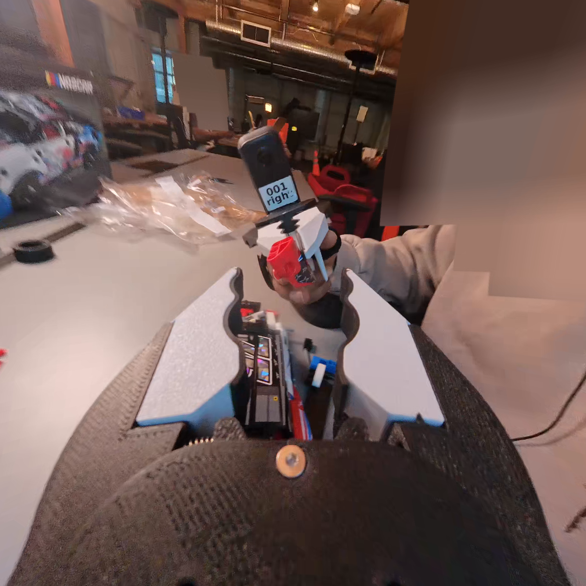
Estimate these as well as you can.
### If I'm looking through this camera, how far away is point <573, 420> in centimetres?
16.3cm

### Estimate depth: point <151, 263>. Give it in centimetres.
42.8cm

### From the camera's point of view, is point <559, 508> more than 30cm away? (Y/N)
N

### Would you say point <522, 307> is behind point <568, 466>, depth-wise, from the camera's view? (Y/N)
Y

